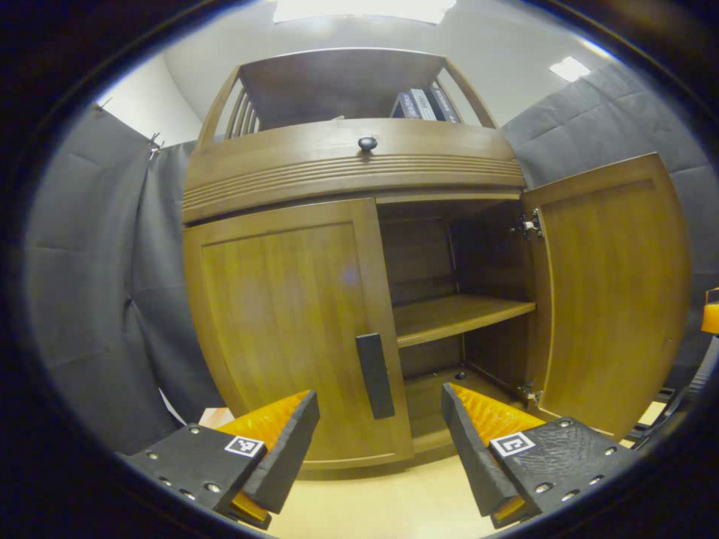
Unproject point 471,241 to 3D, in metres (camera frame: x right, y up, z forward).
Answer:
(0.293, 0.085, 0.575)

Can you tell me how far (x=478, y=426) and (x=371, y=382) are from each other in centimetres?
22.6

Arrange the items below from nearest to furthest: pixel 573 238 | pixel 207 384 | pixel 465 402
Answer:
pixel 465 402 < pixel 573 238 < pixel 207 384

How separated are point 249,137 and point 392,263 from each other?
53.1cm

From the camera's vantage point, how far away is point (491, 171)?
344 mm

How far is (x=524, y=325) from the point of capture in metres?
0.393

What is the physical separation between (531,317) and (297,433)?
0.455 metres

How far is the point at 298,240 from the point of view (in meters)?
0.304

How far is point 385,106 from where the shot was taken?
650 millimetres

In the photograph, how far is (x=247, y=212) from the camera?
0.307 m

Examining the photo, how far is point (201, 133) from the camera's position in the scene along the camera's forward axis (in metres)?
0.313

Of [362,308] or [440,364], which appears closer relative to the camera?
[362,308]

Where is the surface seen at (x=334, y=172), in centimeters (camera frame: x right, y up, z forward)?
(-3.9, 16.1, 32.3)

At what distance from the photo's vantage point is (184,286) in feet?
2.447

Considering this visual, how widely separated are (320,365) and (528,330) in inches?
15.76

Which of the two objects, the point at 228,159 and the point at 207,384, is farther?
the point at 207,384

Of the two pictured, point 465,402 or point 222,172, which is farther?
point 222,172

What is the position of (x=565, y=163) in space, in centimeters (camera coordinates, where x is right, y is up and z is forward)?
(92.0, 56.1, 67.4)

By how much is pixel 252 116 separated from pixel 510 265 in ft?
2.955

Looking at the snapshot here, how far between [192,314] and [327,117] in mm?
819

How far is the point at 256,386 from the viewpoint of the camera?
28.5 centimetres

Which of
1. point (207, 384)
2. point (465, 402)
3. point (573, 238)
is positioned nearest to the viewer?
point (465, 402)

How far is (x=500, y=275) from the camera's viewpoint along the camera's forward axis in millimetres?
466
